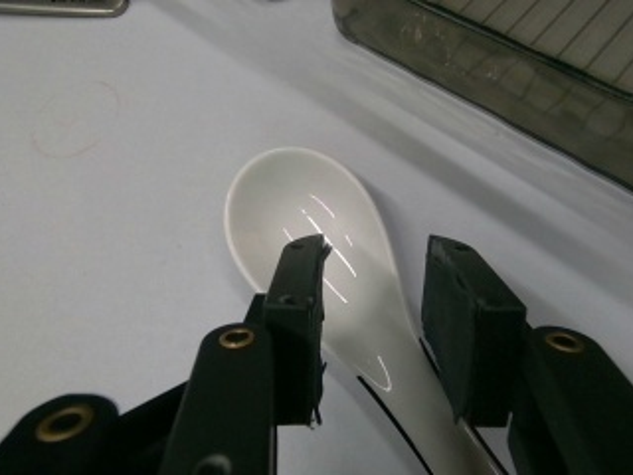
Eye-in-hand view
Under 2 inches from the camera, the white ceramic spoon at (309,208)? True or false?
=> False
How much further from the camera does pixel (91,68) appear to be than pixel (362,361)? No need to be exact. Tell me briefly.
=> About 4 inches.
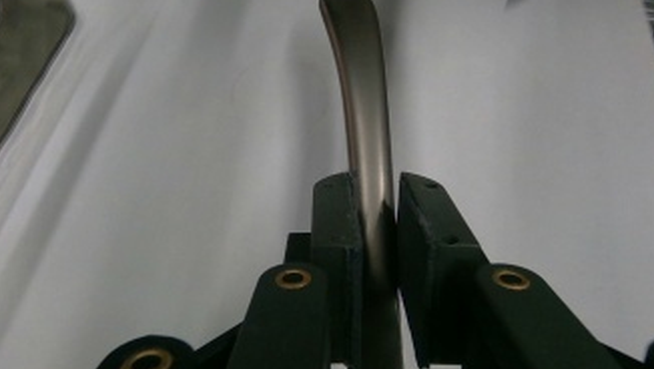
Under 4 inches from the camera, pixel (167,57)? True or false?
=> False
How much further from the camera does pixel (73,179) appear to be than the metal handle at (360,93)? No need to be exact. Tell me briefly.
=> About 2 inches.
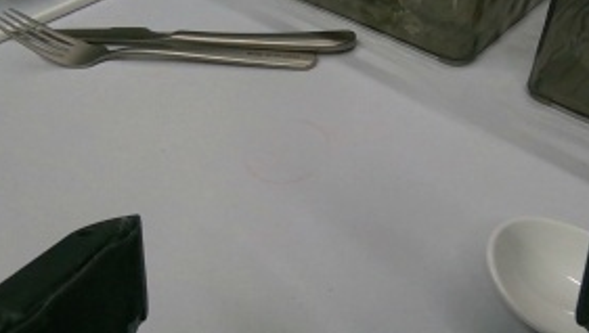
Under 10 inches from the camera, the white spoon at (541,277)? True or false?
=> True
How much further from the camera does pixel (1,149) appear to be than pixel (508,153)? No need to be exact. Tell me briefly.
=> About 2 inches.
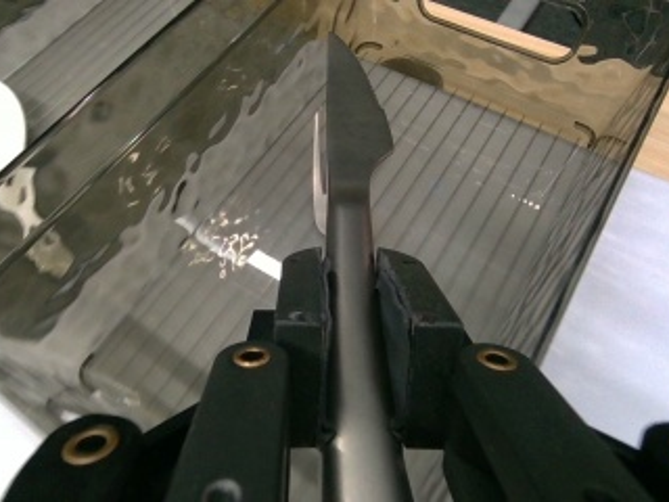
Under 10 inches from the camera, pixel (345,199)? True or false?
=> True
